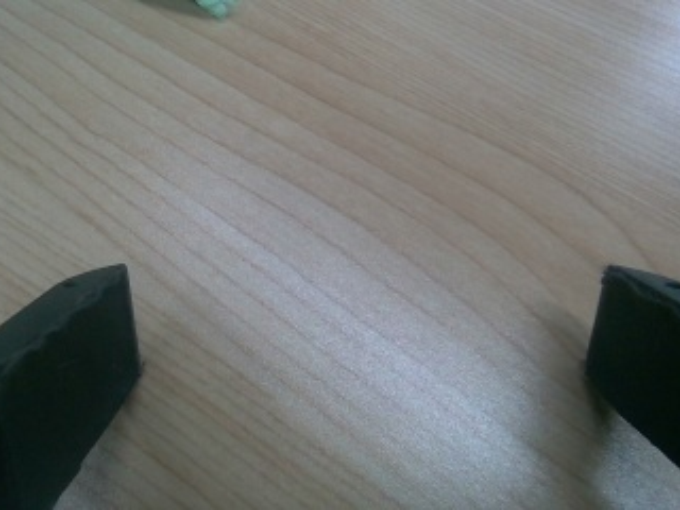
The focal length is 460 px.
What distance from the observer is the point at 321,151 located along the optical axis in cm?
12.1

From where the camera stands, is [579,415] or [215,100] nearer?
[579,415]

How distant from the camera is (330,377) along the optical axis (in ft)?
0.316

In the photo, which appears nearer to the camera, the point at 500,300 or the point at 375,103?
the point at 500,300

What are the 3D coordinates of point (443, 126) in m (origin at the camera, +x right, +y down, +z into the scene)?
(0.028, -0.035, 0.127)

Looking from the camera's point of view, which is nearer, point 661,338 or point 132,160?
point 661,338

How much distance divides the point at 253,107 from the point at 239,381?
7.5 centimetres

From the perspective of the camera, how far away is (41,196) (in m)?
0.112

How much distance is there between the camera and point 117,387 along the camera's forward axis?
2.98 inches

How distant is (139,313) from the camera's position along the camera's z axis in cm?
10.0

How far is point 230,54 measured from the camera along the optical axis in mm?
136

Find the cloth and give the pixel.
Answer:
(213, 5)

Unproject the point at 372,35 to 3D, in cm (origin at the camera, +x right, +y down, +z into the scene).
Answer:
(1.0, -6.7, 14.2)

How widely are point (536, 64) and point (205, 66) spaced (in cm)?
9.8

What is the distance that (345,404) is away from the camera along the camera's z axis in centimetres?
9.4

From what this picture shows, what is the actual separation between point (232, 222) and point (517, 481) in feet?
0.268

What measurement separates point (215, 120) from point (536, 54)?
0.318 feet

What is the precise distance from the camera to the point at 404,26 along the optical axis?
5.66 inches
